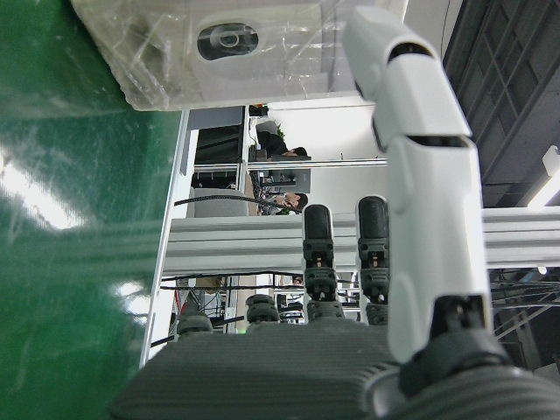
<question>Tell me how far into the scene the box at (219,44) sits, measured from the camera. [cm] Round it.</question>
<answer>20</answer>
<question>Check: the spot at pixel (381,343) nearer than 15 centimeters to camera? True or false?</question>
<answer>True.</answer>
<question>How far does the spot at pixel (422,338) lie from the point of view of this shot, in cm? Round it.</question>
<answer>8</answer>
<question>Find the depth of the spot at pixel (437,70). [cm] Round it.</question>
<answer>10</answer>
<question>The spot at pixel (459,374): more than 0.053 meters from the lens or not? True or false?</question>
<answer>True.</answer>
